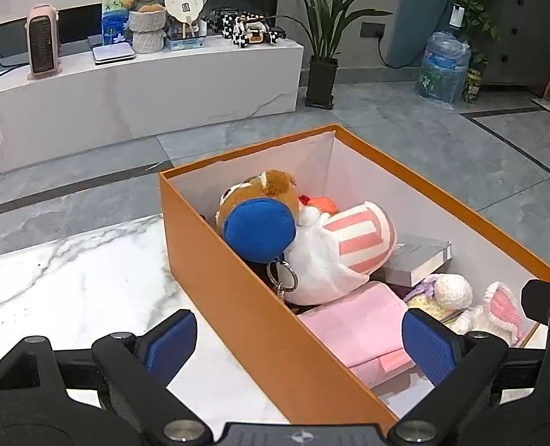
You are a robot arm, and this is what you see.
more remote of the white TV bench at pixel column 130, row 91 and the pink pouch at pixel column 363, row 328	The white TV bench.
farther from lens, the grey book at pixel column 421, row 257 or the crocheted bunny at pixel column 453, row 292	The grey book.
closer to camera (the white marble table at pixel column 34, row 291 vs the orange box at pixel column 241, row 285)	The orange box.
the pink-striped white plush at pixel column 342, row 249 camera range	0.294 m.
